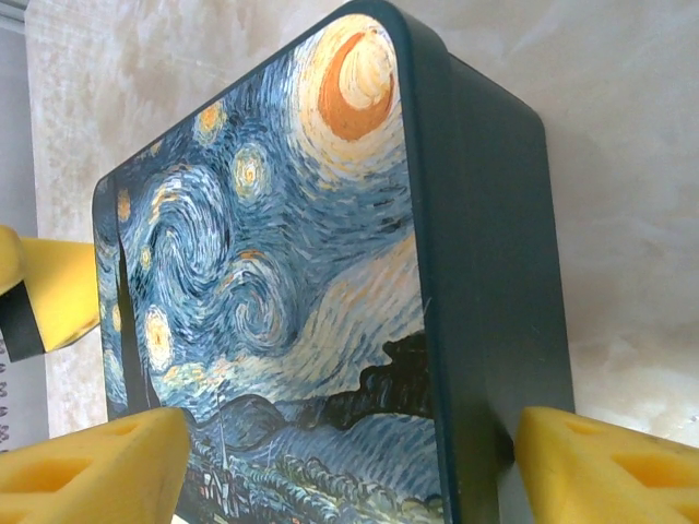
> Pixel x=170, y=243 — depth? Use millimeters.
Approximately 138 mm
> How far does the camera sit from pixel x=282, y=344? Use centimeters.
Approximately 10.1 cm
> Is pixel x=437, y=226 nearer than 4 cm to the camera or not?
No
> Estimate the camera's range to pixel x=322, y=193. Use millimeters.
Approximately 89 mm
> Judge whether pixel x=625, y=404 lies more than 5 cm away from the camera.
Yes
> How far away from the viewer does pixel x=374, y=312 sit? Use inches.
Approximately 3.2 in
